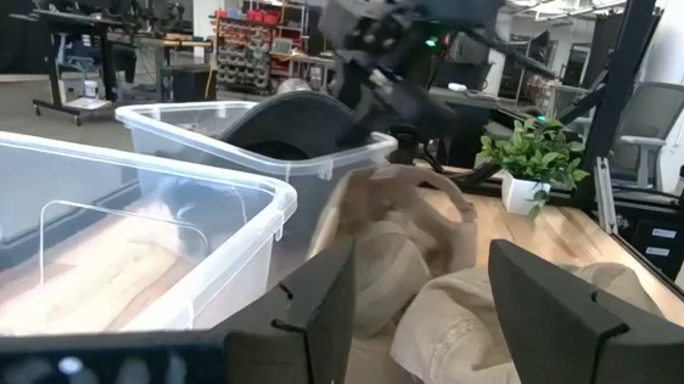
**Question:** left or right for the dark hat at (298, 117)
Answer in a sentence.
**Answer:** I'd say left.

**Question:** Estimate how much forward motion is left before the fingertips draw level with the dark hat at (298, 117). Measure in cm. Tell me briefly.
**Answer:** About 33.0cm.

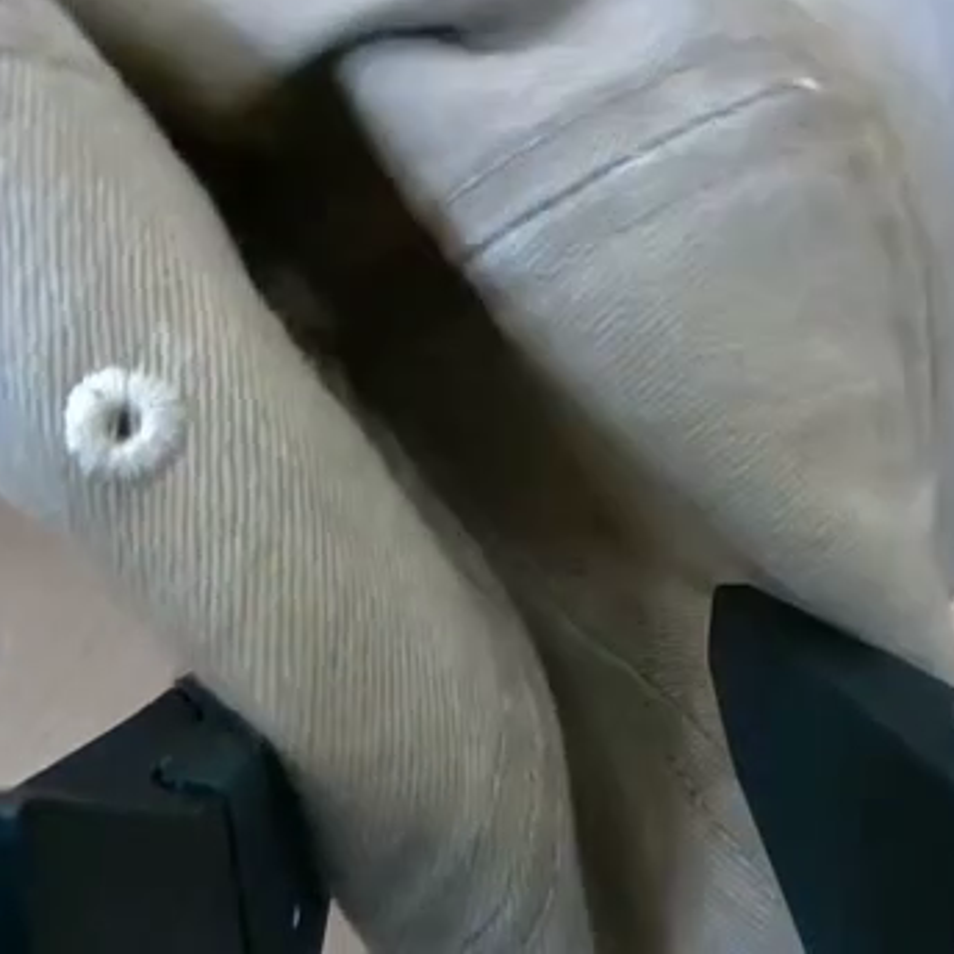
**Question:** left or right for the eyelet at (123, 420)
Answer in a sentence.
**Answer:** I'd say left.

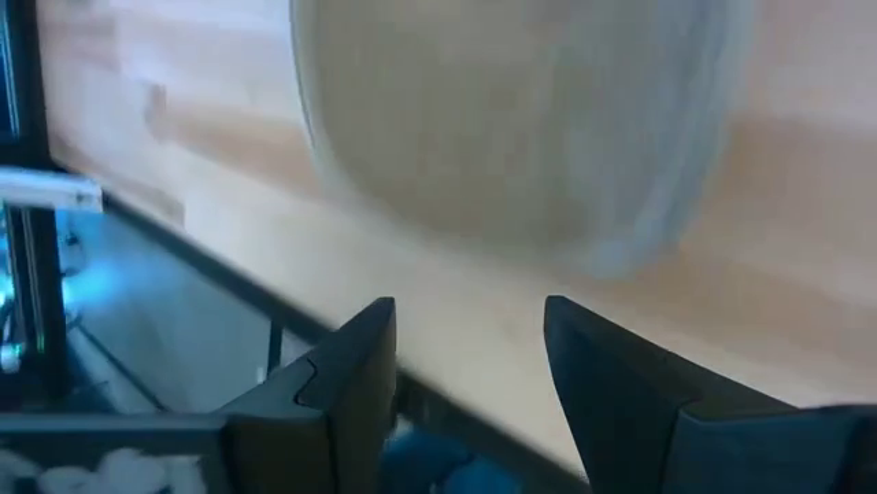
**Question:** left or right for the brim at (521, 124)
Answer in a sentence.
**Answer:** I'd say right.

